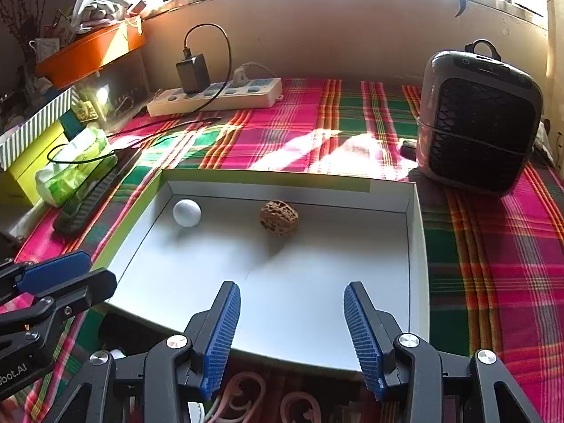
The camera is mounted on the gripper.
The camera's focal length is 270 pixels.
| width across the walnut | 29 millimetres |
